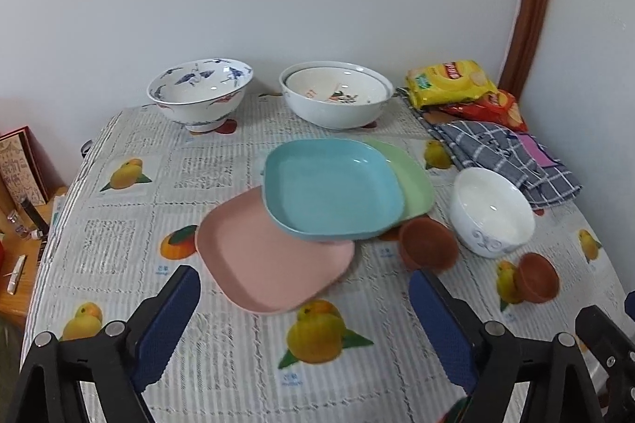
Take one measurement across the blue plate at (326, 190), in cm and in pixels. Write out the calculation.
Real size ~ 14.4 cm
Edge pixels: (262, 192), (400, 186)
Size in the image = sqrt((400 - 262)**2 + (192 - 186)**2) = 138 px
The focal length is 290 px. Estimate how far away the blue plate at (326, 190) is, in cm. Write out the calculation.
Depth = focal length * real size / size in the image = 290 * 14.4 / 138 = 30.3 cm
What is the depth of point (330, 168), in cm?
33.7
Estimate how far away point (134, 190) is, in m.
0.349
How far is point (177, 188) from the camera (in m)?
0.356
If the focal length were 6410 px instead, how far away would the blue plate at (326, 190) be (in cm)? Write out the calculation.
Depth = focal length * real size / size in the image = 6410 * 14.4 / 138 = 668.9 cm
